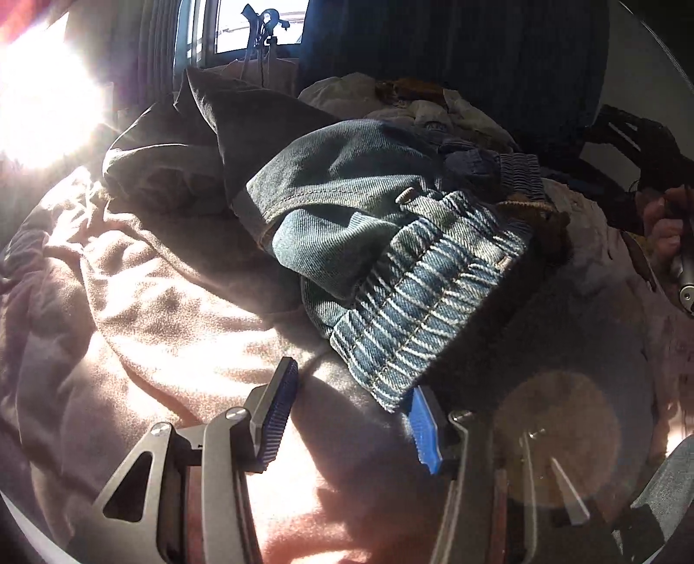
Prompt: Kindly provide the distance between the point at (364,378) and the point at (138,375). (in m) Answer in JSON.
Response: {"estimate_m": 0.129}

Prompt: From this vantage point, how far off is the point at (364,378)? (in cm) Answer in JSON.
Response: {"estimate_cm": 10.3}

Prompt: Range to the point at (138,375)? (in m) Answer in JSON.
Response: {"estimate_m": 0.115}

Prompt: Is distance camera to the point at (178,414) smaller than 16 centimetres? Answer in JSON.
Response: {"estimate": true}

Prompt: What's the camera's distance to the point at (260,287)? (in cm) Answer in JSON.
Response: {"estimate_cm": 16.4}

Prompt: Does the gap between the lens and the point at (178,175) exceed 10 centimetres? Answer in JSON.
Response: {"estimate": true}

